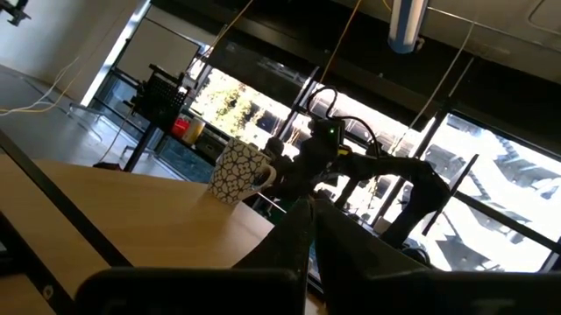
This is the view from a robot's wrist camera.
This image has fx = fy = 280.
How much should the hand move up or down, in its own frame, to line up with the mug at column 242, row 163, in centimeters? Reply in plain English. Go 11.5 centimetres down.
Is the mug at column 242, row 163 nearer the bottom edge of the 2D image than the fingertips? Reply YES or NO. NO.
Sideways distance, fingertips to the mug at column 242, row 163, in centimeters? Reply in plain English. That's 8.1 centimetres left.
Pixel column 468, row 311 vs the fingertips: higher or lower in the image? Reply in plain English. Pixel column 468, row 311 is lower in the image.
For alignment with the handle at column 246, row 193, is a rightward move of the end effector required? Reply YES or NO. NO
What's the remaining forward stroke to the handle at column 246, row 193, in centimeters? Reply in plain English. 35.5 centimetres ahead.
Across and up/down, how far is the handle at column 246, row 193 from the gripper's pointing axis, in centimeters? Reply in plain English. You'd move 7.6 centimetres left and 17.1 centimetres down.
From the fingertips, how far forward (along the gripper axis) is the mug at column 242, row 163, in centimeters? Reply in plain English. The mug at column 242, row 163 is 35.8 centimetres ahead.
